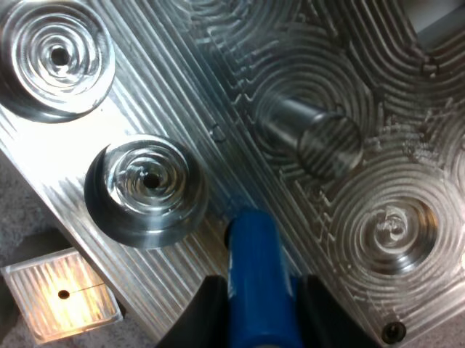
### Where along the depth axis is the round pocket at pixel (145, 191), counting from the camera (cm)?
15.6cm.

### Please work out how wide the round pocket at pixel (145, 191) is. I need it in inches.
1.6in.

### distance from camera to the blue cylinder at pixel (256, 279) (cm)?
10.6cm.

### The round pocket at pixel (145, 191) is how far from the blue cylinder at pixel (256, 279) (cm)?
6.5cm.

